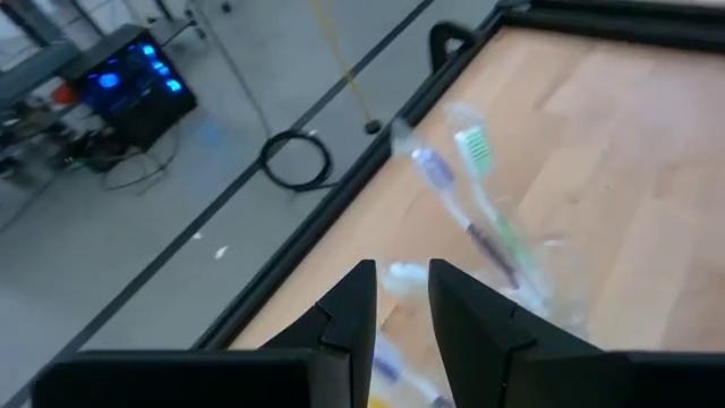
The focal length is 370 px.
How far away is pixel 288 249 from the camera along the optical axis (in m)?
0.37

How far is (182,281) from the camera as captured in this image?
4.850 ft

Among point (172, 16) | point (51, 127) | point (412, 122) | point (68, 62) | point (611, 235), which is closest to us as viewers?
point (611, 235)

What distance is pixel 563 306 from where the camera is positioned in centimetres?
29.9

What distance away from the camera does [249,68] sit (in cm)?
236.4

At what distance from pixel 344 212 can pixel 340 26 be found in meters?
2.33

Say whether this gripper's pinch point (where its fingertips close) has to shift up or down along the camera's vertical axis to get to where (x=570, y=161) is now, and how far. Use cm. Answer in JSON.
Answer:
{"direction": "up", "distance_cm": 6.8}

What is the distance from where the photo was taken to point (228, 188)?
68.27 inches

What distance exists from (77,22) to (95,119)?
0.78m

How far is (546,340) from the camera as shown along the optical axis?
61mm

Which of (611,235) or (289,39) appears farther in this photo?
(289,39)

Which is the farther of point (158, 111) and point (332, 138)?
point (158, 111)

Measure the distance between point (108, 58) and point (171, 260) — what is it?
3.690 ft

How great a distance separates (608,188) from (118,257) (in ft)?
6.19

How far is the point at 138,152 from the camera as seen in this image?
2.10 metres

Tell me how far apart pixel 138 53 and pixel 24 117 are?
2.656 ft

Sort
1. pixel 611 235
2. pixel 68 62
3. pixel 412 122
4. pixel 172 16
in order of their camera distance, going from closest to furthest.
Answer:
1. pixel 611 235
2. pixel 412 122
3. pixel 68 62
4. pixel 172 16

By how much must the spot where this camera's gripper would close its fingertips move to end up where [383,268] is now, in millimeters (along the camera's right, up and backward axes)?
(7, -39, -248)

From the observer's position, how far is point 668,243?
30.9cm

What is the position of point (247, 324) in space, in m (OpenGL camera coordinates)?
(-0.114, -0.113, -0.355)

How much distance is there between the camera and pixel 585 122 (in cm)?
40.5

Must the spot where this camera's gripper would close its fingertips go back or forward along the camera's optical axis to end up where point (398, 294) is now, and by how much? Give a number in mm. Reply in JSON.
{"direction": "forward", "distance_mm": 229}

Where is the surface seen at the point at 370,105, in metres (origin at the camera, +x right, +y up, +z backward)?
(0.028, 0.514, -1.849)

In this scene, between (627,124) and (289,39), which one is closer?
(627,124)

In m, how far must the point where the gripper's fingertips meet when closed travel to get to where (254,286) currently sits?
0.28

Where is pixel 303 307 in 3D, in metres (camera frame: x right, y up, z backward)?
(-0.060, -0.096, -0.352)

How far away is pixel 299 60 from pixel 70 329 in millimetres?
1802
